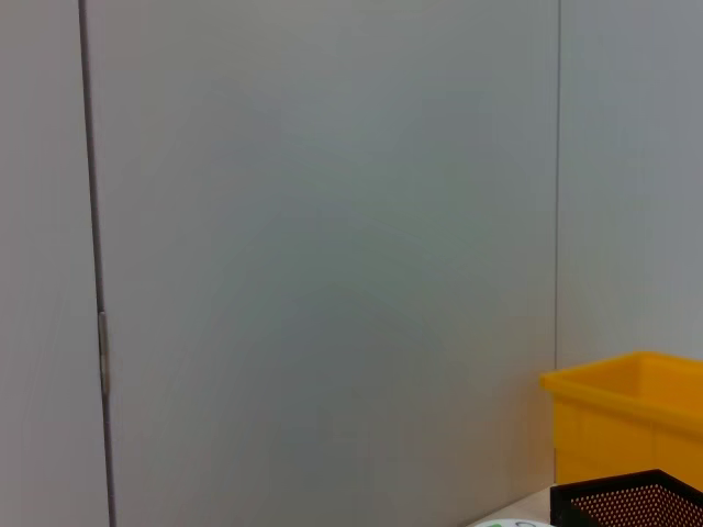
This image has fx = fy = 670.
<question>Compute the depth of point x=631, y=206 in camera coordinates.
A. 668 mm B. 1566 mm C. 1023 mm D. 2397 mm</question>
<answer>A</answer>
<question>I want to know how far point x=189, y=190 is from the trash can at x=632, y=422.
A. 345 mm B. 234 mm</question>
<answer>A</answer>
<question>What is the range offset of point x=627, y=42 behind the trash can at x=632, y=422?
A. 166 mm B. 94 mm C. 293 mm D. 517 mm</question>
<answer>A</answer>
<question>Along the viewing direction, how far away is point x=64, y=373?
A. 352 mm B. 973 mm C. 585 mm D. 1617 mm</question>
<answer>A</answer>
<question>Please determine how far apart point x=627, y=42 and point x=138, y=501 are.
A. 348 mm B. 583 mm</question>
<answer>B</answer>
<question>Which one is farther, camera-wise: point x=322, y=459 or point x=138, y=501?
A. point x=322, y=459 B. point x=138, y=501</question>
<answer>A</answer>
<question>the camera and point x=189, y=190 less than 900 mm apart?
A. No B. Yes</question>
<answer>B</answer>
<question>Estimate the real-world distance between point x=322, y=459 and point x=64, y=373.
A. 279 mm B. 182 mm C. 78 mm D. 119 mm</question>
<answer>B</answer>
